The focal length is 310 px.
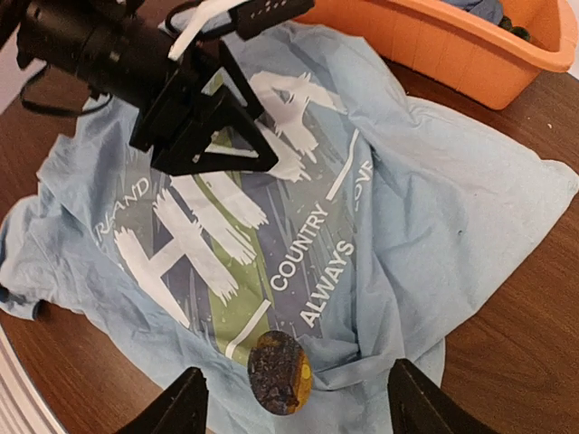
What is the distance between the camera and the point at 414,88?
283mm

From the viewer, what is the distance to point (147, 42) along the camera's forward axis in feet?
0.498

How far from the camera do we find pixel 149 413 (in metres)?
0.059

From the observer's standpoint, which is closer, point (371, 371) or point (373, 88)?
point (371, 371)

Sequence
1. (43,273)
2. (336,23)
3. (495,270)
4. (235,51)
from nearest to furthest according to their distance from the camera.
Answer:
(495,270), (43,273), (336,23), (235,51)

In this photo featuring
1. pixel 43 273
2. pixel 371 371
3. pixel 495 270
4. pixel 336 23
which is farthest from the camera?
pixel 336 23

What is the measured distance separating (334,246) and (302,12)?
6.39 inches

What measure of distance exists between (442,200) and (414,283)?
6.5 cm

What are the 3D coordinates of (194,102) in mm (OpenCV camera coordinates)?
(-59, -67, 167)

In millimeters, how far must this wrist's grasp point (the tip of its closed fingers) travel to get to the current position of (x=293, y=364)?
44

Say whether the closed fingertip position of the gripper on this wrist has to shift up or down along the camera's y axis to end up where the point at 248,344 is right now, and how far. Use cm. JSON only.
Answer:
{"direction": "down", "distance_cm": 3.1}

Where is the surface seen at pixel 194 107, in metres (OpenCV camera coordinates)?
(-0.059, -0.064, 0.167)

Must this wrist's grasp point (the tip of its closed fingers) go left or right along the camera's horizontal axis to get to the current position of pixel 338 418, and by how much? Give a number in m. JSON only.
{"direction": "right", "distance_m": 0.029}

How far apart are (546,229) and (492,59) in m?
0.155

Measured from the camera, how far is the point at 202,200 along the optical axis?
0.250 meters

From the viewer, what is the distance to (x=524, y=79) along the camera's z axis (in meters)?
0.199

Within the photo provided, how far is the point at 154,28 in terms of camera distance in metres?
0.157

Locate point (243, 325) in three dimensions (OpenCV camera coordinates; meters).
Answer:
(-0.034, 0.075, 0.199)

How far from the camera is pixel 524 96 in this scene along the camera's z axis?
27.7 centimetres

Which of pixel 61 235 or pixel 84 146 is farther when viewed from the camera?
pixel 84 146

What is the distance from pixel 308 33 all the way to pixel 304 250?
221 mm

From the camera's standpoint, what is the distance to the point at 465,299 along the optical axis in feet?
0.625

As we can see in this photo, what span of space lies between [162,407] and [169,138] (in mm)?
155

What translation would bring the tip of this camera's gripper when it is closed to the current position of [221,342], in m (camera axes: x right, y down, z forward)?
(-0.050, 0.030, 0.097)

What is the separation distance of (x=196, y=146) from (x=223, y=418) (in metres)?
0.185

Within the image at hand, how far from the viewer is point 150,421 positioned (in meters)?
0.056
